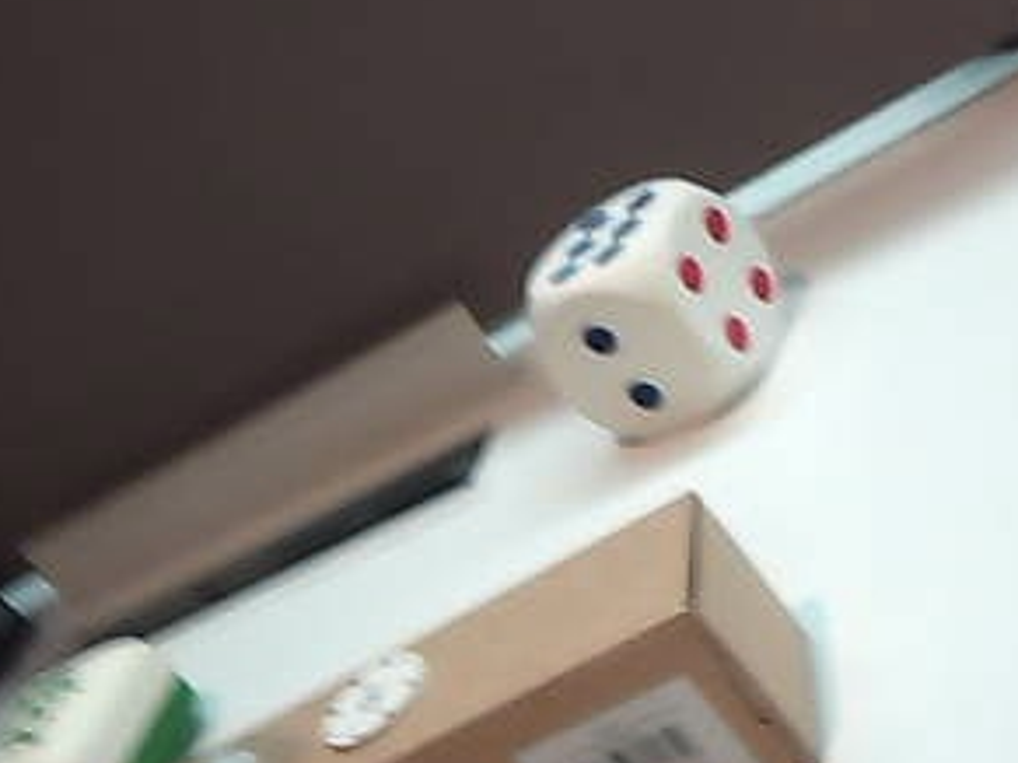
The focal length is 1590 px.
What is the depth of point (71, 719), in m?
0.698
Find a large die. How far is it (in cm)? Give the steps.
Position in the image: (648, 313)
Opposite edges: (565, 401), (748, 218)
Span in the image = √((748 - 565)² + (401 - 218)²) = 259 px
True span ≈ 11.1 cm
Distance from the camera = focal length · true span / span in the image = 1590 · 11.1 / 259 = 68.1 cm
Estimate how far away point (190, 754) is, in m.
0.744
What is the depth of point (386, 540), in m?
0.794
